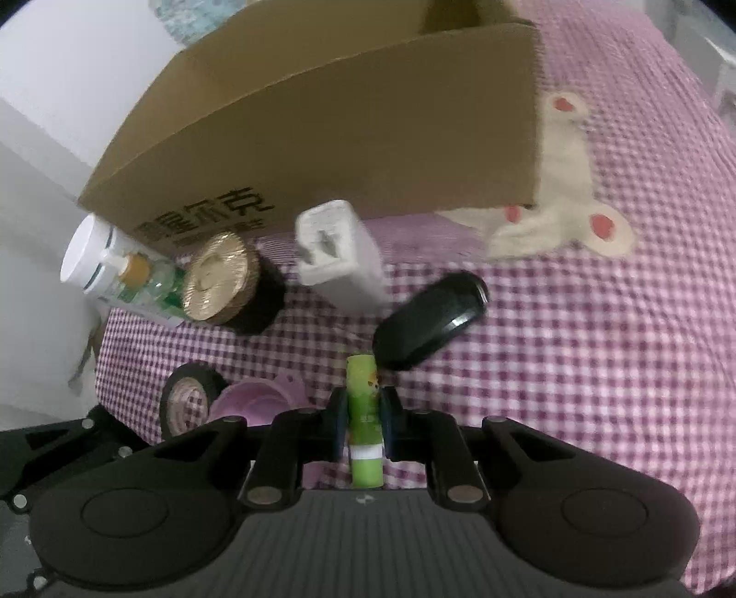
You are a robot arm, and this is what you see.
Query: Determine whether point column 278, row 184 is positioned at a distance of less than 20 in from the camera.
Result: Yes.
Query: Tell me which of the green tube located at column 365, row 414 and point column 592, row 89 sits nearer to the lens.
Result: green tube located at column 365, row 414
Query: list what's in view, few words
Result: gripper, green stick, cardboard box, gold-lidded jar, small white box, black rounded object, purple cup-like item, black ring, white-capped container, checked cloth
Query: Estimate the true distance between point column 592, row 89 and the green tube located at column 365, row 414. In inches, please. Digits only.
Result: 12.3
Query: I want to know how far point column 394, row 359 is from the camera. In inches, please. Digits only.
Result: 7.2
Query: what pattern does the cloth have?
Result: It has a small purple and white check, with a pale animal-like figure with red spots on it.
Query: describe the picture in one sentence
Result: A black gripper is around a slim green stick-like item, with small household items and a cardboard box on a cloth-covered surface beyond it.
